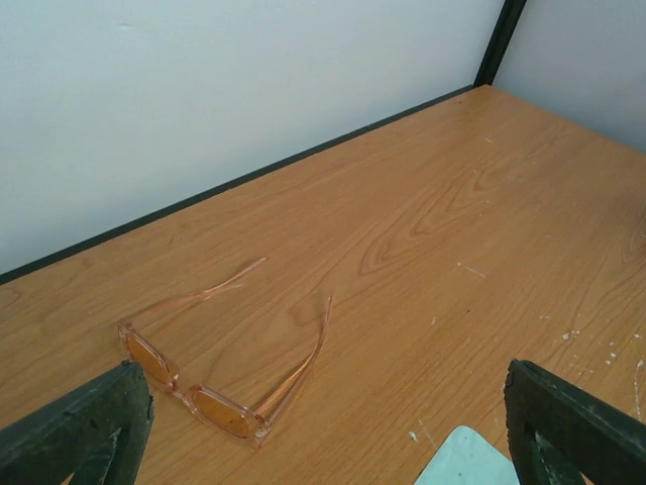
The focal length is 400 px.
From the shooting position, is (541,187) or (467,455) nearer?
(467,455)

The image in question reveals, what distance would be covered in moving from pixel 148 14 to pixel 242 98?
0.458 ft

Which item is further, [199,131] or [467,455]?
[199,131]

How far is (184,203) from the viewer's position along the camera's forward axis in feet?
1.61

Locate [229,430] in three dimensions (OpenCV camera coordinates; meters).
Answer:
(-0.067, 0.139, 0.291)

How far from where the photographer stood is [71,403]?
0.07 meters

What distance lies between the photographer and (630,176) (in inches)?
24.22

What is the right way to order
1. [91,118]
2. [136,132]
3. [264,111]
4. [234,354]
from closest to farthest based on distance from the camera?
[234,354]
[91,118]
[136,132]
[264,111]

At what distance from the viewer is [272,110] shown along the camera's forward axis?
0.51 metres

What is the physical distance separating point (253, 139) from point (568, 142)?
54.1 cm

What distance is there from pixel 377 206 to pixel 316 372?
0.784ft

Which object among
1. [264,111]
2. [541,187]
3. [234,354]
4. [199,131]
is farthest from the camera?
[541,187]

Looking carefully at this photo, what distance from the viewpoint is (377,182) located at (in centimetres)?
53.6

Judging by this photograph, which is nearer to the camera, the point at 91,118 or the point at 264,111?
the point at 91,118

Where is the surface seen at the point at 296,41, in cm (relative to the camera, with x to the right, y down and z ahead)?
(-2.9, -24.6, 47.9)

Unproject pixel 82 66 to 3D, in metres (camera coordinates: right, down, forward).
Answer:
(-0.205, -0.153, 0.338)

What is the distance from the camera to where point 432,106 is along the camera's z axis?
0.72 m

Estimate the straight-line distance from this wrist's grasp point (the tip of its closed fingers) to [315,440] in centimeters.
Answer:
23.3

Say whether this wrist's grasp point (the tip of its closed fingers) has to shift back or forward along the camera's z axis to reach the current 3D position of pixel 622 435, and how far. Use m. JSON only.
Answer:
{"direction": "back", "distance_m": 0.035}

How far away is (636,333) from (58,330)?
21.76 inches

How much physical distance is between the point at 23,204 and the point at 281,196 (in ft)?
0.87

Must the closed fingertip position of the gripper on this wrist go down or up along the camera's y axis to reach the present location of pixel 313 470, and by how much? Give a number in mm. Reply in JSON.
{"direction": "down", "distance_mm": 129}

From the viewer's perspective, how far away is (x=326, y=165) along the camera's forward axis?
553mm

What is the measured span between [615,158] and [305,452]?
0.69 metres

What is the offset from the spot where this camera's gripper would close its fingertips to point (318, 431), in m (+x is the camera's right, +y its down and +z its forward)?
(-0.002, 0.110, 0.207)

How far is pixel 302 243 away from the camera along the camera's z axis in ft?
1.45

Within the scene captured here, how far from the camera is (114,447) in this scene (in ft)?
0.27
